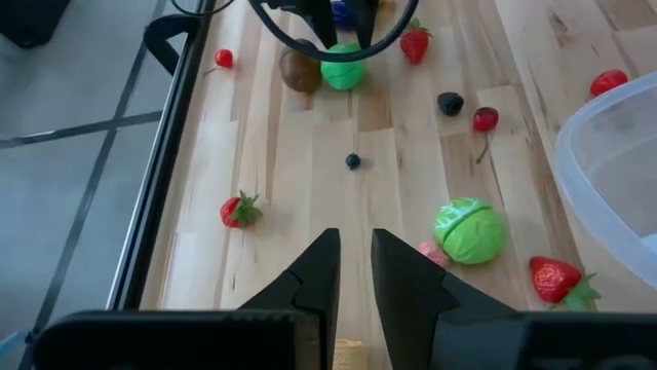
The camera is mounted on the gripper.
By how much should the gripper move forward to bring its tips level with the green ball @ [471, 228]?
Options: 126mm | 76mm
126mm
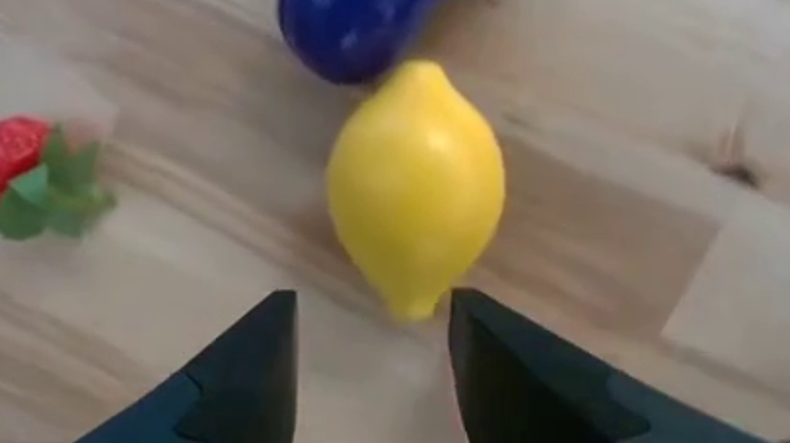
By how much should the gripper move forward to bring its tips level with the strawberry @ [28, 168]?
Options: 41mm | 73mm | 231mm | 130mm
73mm
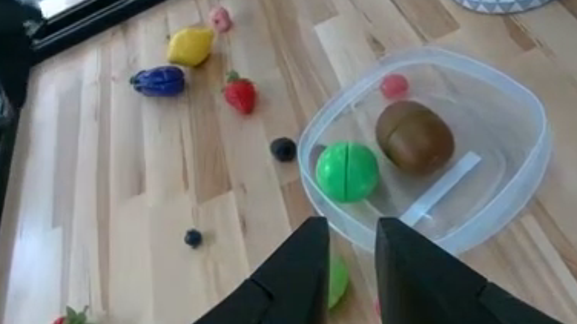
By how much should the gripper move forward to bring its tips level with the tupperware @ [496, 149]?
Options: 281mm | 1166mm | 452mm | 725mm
281mm
